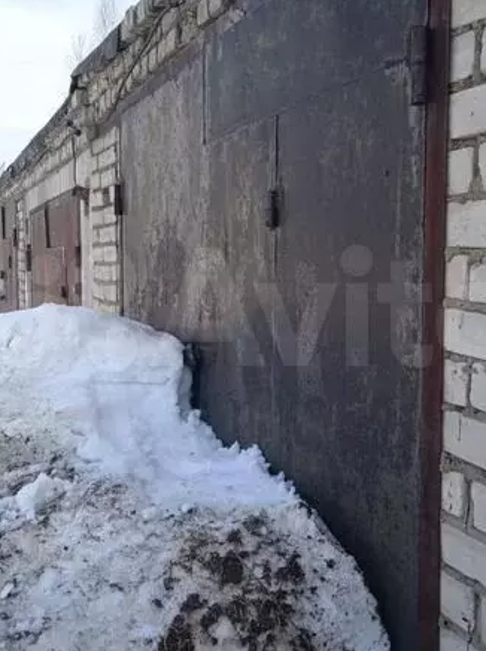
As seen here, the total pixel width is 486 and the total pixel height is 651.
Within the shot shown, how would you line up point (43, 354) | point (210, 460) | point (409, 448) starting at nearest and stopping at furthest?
point (409, 448) < point (210, 460) < point (43, 354)

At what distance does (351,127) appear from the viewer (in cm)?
250

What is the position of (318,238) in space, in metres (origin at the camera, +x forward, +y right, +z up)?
(2.74, 0.26, 0.30)

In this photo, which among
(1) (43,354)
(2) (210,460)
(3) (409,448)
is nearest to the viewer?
(3) (409,448)

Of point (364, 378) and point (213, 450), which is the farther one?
point (213, 450)

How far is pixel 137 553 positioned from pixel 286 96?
5.59 ft

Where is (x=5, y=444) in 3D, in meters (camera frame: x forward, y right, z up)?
(3.45, -1.03, -0.51)

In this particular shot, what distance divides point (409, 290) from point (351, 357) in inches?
16.2

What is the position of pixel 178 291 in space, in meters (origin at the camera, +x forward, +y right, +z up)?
(4.28, -0.35, 0.18)

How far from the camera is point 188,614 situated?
2266 millimetres

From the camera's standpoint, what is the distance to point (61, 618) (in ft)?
7.49

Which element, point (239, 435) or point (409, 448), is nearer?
point (409, 448)

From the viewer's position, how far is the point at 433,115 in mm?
2104

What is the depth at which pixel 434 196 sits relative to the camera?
2.10 meters

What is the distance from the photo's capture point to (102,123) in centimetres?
583

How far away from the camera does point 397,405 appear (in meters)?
2.31

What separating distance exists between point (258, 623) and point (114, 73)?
4.23 m

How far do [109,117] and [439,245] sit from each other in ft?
13.2

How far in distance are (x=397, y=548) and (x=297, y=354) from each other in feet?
2.82

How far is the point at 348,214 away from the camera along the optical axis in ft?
8.33

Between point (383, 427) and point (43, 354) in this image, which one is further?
point (43, 354)

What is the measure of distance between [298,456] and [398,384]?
75 centimetres

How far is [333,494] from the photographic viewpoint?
270 cm
